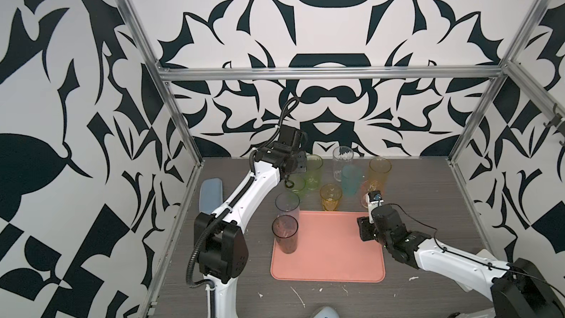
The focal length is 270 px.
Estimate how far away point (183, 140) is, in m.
1.17
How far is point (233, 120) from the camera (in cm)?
113.4
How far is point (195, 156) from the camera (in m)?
1.24
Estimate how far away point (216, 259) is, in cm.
52.5
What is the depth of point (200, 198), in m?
1.06
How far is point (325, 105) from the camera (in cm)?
108.9
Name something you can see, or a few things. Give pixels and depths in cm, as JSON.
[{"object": "short pink glass", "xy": [370, 186], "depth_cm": 106.4}, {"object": "short amber glass", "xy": [331, 195], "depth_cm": 107.6}, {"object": "tall amber glass", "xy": [380, 167], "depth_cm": 102.8}, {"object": "clear tall glass", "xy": [341, 157], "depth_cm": 115.0}, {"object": "teal dimpled tumbler", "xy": [351, 174], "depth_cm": 105.9}]
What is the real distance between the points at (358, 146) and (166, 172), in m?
0.81
